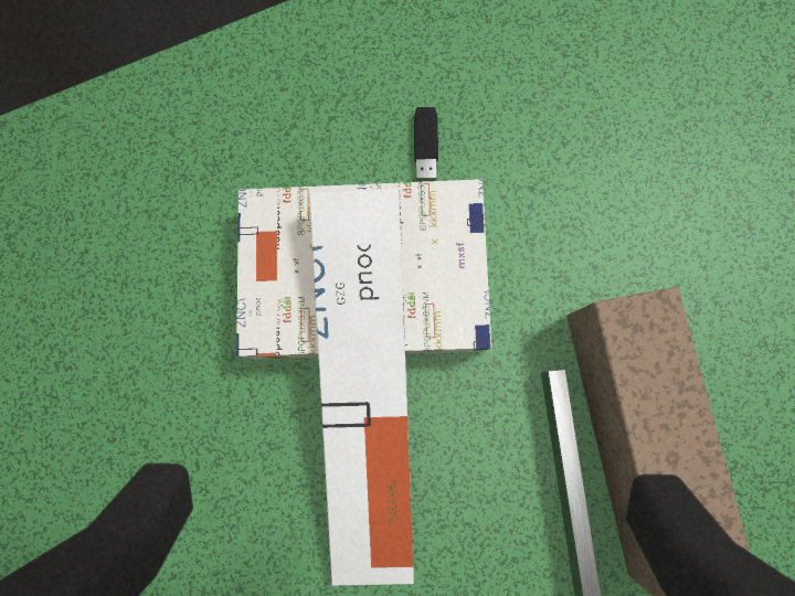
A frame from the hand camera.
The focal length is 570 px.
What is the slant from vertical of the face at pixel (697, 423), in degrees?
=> 90
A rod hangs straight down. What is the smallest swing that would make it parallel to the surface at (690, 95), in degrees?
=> 90
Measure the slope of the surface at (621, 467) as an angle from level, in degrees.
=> 90
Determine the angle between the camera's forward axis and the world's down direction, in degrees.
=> 9
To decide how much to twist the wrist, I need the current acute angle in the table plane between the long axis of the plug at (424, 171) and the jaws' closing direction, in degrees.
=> 89
